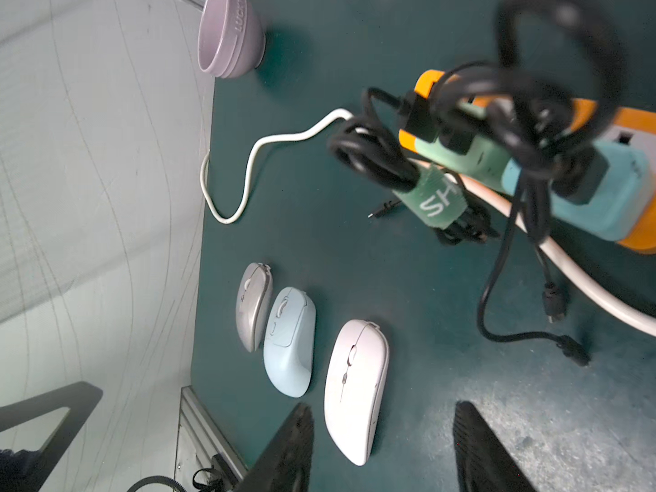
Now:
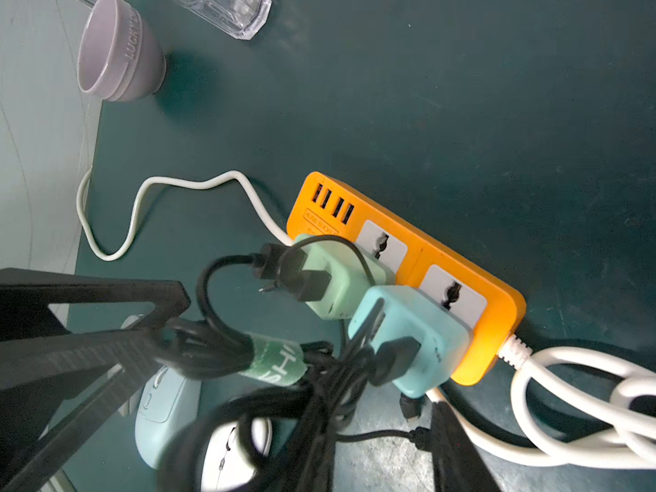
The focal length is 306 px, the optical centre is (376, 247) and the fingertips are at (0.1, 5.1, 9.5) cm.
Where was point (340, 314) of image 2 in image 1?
[488, 168]
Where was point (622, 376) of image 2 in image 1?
out of view
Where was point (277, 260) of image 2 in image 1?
[427, 107]
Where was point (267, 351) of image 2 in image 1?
[430, 176]
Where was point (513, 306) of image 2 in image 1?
out of view
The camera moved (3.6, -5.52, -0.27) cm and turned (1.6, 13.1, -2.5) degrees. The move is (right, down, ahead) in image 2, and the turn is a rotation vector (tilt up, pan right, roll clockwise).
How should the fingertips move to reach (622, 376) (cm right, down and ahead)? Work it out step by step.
Same point in image 1: out of view, so can't triangulate
Depth ≈ 14.1 cm
Right of the camera ≈ 11.3 cm
Down from the camera ≈ 5.6 cm
From the fingertips = (right, down, depth) - fingertips = (11.3, 5.6, 14.1) - (0.1, 5.1, 9.5) = (11.2, 0.5, 4.6) cm
Between the fingers? no
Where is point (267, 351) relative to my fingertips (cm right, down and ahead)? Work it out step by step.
Same point in image 1: (430, 176)
Lens distortion: small
Without the rotation = (430, 176) rotated by (-1.6, -13.1, 2.5) degrees = (362, 187)
Parallax in y = 187 - 351 = -164 px
Pixels from centre = 187 - 247 = -60 px
Depth = (focal length × move down - pixels from centre × move ahead) / parallax = (306 × (-5.52) - (-60) × (-0.27)) / (-164) = (-1689.12 - 16.2) / (-164) = -1705.32 / (-164) = 10.4 cm
Right of the camera ≈ -3.7 cm
Down from the camera ≈ 3.3 cm
From the fingertips = (right, down, depth) - fingertips = (-3.7, 3.3, 10.4) - (0.1, 5.1, 9.5) = (-3.8, -1.8, 0.9) cm
Between the fingers? no
